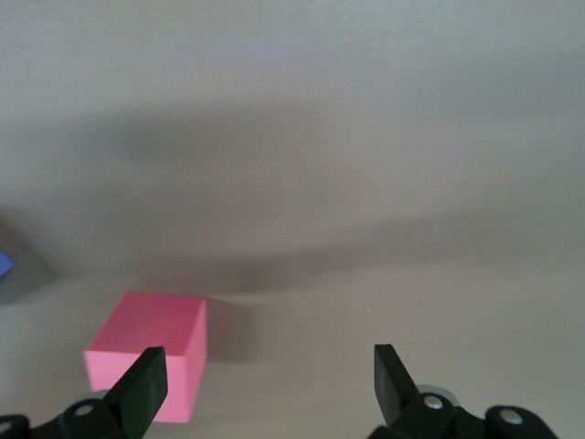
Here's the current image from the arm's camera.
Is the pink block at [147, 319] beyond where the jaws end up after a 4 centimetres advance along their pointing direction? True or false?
True
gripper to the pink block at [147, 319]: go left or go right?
left
